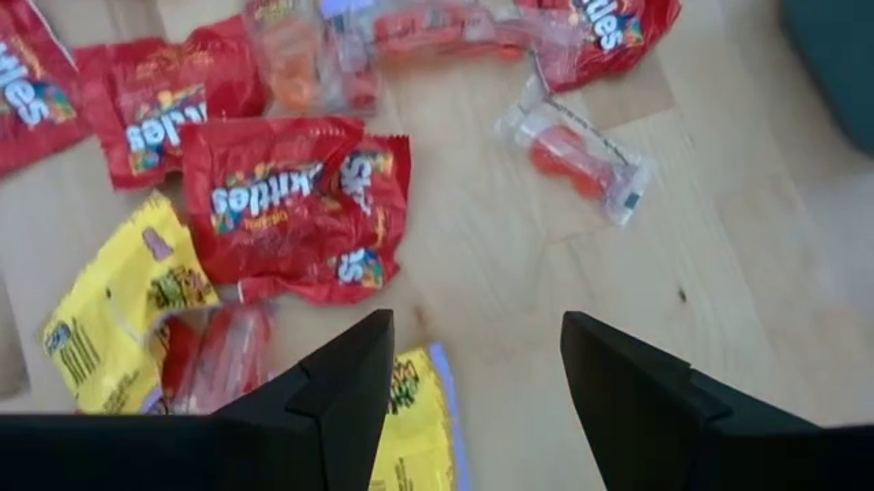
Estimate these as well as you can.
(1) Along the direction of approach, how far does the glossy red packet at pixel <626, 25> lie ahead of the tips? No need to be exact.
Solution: Roughly 143 mm
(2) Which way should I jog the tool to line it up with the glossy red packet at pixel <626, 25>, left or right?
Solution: Right
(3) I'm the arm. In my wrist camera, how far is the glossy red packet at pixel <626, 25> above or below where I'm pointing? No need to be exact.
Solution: 83 mm up
